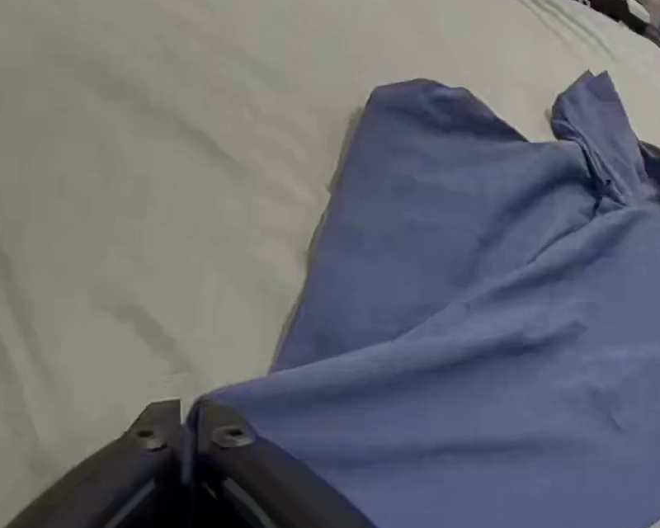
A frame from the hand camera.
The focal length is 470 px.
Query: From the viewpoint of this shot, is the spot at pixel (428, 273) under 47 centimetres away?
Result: yes
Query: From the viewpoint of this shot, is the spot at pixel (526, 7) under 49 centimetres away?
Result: no
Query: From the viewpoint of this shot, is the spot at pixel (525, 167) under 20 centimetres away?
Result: no
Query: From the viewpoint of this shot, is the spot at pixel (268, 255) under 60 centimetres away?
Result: yes
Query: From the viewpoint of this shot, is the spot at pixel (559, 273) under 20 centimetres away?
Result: no
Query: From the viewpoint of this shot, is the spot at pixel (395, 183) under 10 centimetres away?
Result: no
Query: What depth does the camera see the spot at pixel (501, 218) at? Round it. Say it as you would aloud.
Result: thirty-one centimetres
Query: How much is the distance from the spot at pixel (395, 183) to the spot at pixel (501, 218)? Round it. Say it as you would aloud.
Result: eight centimetres
